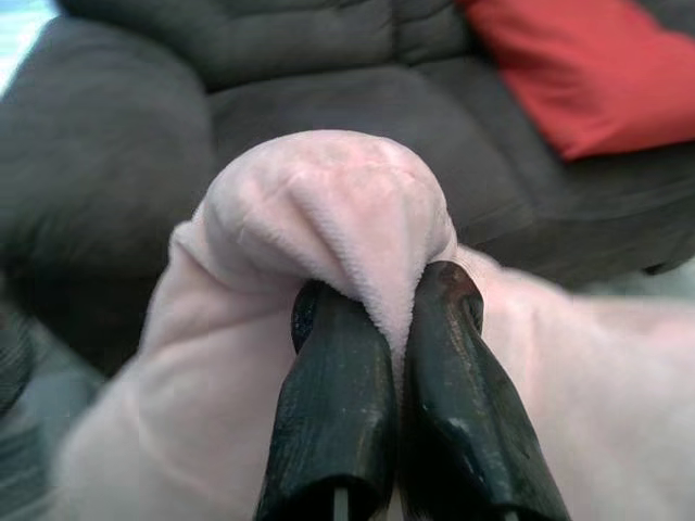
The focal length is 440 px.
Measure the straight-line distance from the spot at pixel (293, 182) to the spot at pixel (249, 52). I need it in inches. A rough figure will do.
35 inches.

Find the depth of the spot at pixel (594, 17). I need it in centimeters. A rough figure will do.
87 centimeters.

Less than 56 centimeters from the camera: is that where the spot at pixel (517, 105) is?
Nope.

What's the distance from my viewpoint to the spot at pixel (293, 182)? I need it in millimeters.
78 millimeters.

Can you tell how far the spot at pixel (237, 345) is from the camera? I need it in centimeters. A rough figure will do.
12 centimeters.

